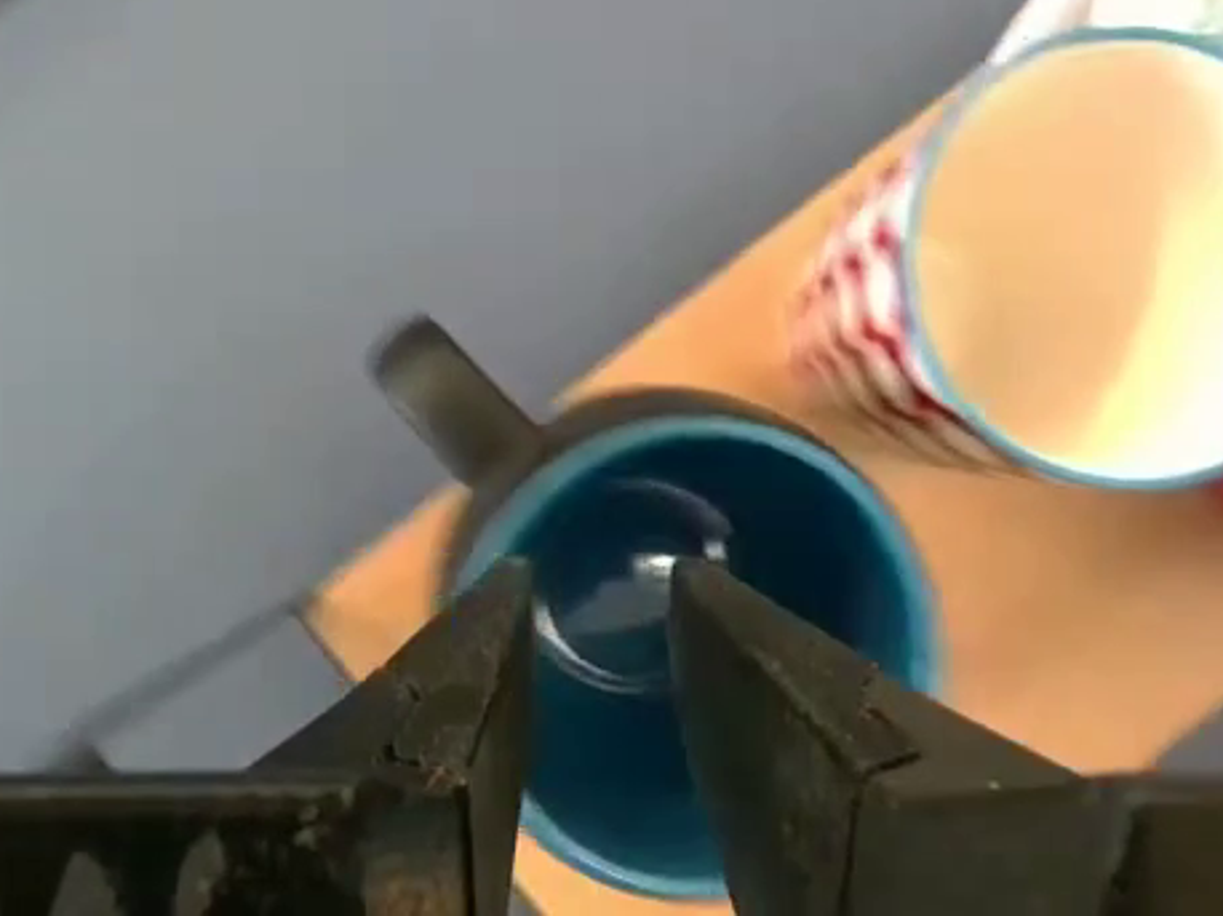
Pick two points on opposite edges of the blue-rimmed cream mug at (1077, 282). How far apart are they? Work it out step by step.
Real size ≈ 7.8 cm
Opposite edges: (1051, 475), (1112, 31)
Size in the image = √((1112 − 1051)² + (475 − 31)²) = 448 px
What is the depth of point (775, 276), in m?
0.270
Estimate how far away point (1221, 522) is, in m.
0.264
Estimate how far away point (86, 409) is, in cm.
31.2
